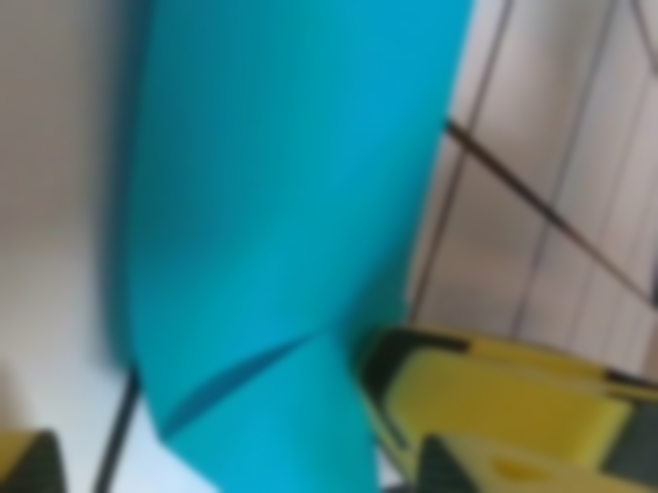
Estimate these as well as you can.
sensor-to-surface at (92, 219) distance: 95 mm.
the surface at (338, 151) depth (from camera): 136 mm.
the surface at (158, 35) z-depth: 94 mm.
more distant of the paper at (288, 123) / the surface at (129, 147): The paper at (288, 123).
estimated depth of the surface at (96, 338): 102 mm.
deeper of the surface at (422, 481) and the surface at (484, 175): The surface at (484, 175).
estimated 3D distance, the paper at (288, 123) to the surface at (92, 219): 40 mm.
